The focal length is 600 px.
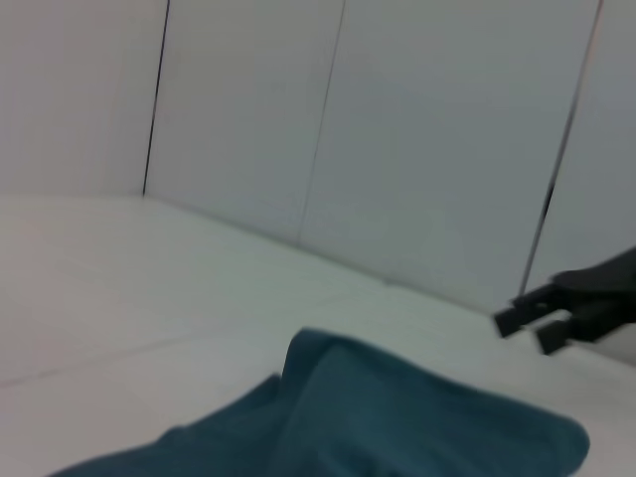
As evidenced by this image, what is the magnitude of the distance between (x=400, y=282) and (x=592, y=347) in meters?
0.283

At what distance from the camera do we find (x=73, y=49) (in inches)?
40.68

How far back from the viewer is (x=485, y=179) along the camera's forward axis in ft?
2.843

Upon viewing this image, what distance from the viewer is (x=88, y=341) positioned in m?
0.543

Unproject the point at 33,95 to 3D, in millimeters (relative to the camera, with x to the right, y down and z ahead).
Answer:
(-454, -240, 998)

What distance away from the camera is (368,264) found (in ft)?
3.218

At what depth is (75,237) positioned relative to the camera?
860 millimetres

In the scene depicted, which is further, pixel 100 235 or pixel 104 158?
pixel 104 158

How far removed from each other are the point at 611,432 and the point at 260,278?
18.11 inches

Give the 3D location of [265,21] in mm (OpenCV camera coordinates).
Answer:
(-80, -386, 1062)

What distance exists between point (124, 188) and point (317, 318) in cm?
64.6

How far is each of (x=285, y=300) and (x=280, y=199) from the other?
343mm

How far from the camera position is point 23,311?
58.0 cm

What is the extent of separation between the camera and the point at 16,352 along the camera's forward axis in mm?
496

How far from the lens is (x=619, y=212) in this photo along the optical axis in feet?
2.542

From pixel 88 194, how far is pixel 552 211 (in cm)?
80.6

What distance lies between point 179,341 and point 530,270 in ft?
1.650

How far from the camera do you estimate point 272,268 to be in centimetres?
89.5

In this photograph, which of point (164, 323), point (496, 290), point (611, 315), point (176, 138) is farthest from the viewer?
point (176, 138)

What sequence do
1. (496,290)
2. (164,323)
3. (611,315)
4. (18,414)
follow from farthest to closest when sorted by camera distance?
(496,290)
(164,323)
(611,315)
(18,414)

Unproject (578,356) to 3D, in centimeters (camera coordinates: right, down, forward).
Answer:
(33.4, 14.2, 76.4)

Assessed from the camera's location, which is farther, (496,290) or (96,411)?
(496,290)

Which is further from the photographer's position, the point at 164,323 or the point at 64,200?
the point at 64,200
